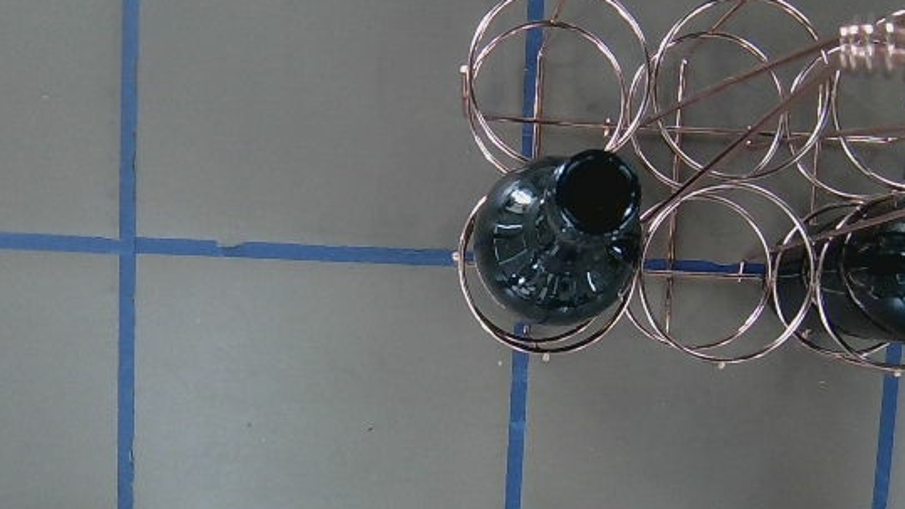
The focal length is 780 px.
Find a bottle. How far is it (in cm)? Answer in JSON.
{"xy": [556, 230], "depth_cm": 24.3}
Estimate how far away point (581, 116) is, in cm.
47.7
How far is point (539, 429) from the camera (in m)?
0.49
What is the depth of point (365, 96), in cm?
47.1
